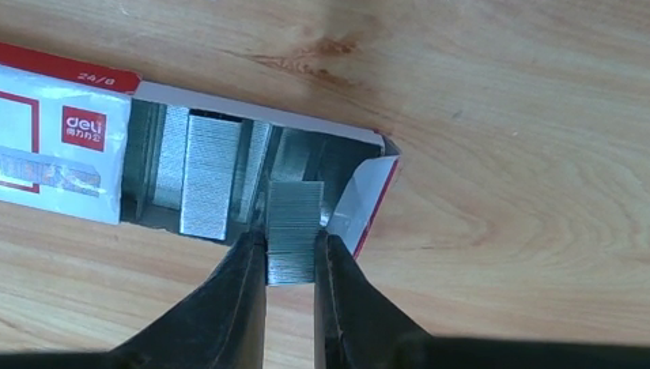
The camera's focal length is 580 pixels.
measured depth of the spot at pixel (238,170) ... 5.5 inches
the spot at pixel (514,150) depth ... 5.8 inches
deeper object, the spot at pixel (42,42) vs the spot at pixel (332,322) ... The spot at pixel (42,42)
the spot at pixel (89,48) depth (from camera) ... 5.1 inches
